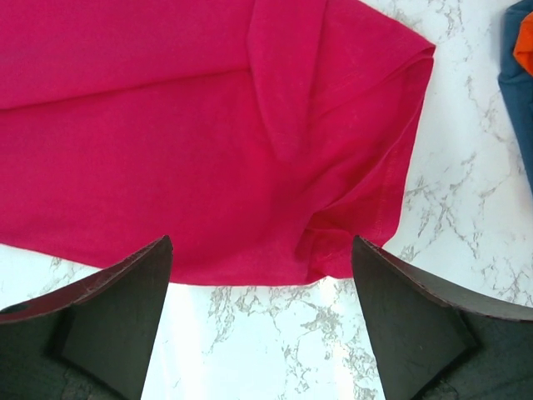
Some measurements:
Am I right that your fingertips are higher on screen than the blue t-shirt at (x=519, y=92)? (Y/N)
N.
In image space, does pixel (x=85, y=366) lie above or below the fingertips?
Pixel (x=85, y=366) appears below the fingertips in the picture.
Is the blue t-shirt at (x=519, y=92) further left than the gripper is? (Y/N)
N
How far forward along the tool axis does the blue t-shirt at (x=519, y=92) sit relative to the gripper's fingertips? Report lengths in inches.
Still 6.9 inches.
